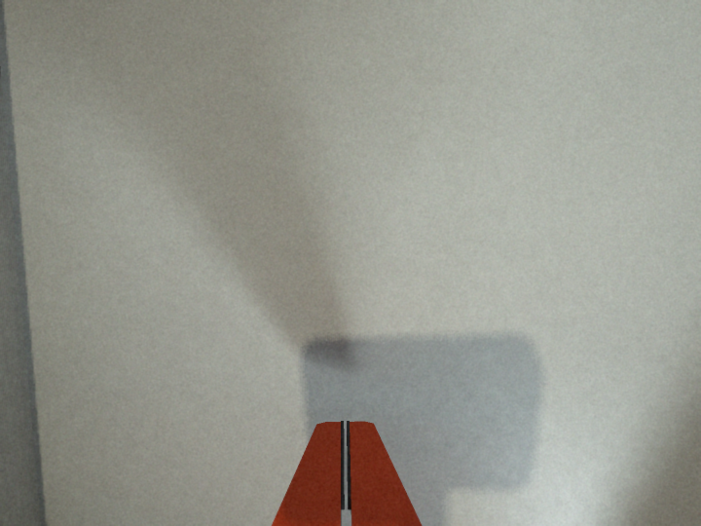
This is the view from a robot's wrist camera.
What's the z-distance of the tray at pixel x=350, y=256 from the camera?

13.8 centimeters

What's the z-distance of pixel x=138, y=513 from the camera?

19.1 centimeters

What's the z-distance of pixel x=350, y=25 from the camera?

11.6 centimeters

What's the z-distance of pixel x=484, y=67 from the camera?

11.5 centimeters

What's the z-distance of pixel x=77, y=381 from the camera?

17.1 centimeters

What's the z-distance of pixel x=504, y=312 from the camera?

13.7 centimeters

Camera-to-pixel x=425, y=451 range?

15.8 centimeters

